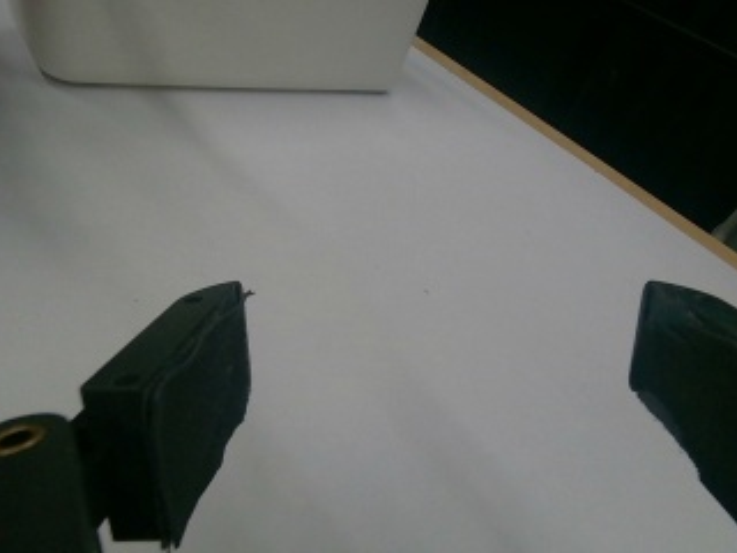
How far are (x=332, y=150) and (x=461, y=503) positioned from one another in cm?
23.6

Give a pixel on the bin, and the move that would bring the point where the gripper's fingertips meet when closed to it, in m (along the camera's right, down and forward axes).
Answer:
(219, 35), offset (-0.109, -0.159, 0.209)

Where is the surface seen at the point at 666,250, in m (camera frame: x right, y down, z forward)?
(0.234, -0.021, 0.378)

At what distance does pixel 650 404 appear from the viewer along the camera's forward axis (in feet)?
0.301

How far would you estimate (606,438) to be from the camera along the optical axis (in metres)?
0.218

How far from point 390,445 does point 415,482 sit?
0.053ft

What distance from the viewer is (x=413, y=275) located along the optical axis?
26.4cm

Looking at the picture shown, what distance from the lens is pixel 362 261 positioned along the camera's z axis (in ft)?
0.852

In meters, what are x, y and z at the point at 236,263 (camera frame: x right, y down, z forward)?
(-0.060, -0.006, 0.231)

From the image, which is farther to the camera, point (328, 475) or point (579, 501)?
point (579, 501)

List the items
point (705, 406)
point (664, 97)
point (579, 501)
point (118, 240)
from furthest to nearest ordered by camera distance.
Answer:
1. point (664, 97)
2. point (118, 240)
3. point (579, 501)
4. point (705, 406)

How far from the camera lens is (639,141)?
1.720m

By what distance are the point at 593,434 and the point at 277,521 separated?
0.143 meters

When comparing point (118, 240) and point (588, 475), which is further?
point (118, 240)

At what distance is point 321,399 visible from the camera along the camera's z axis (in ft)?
0.628

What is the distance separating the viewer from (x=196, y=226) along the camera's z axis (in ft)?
0.796

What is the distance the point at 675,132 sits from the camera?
1.672 meters

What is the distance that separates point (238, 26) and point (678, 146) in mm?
1824
